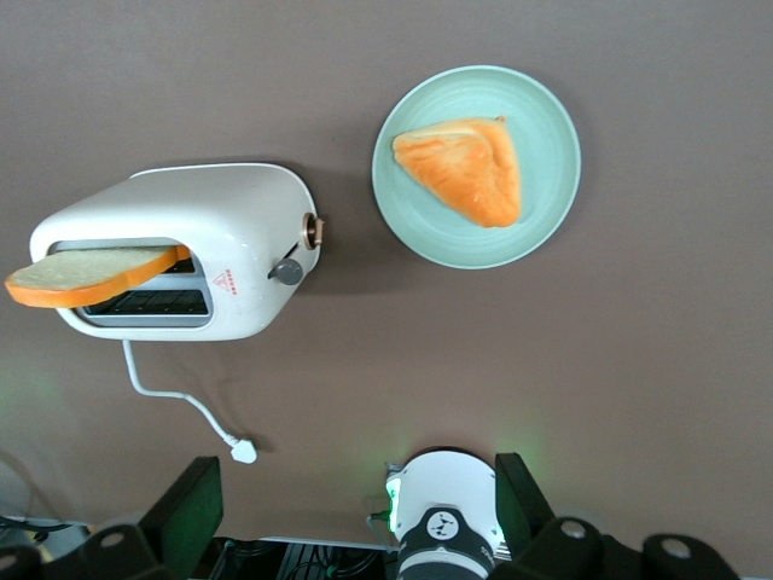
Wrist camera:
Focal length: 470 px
Suppose the image is cut down the middle and the two halves trade places. Would the toaster then sit in the right-hand half?
yes
Suppose the planner flips the frame vertically. Which side, right or left, holds the pale green plate at (550, 167)?
right
